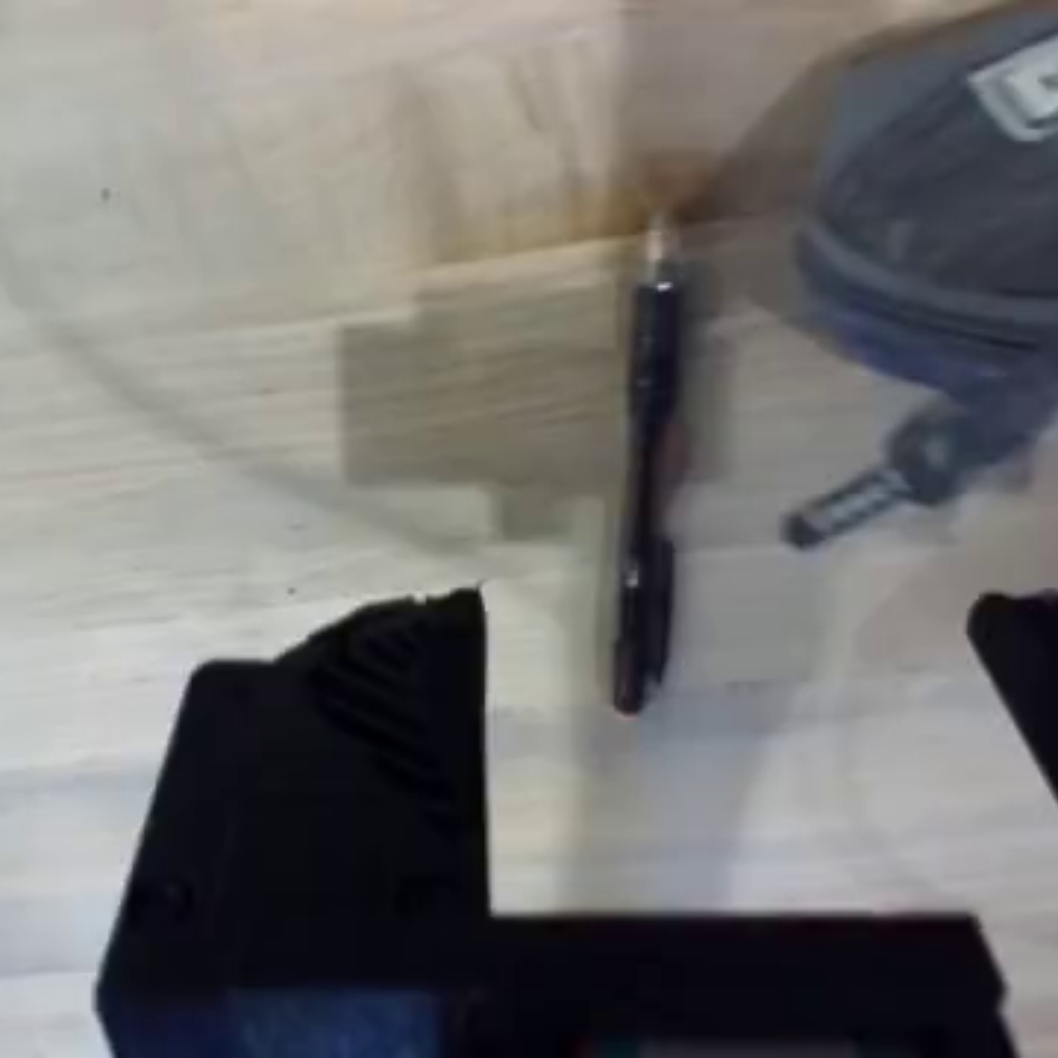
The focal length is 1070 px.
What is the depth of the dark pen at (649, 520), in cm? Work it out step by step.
Physical span: about 14.0 cm
Edge pixels: (640, 710), (665, 220)
Span in the image = sqrt((665 - 640)^2 + (710 - 220)^2) = 491 px
Depth = focal length * physical span / span in the image = 1070 * 14.0 / 491 = 30.5 cm
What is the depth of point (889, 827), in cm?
34.6
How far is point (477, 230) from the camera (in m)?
0.266
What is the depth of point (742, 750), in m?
0.334
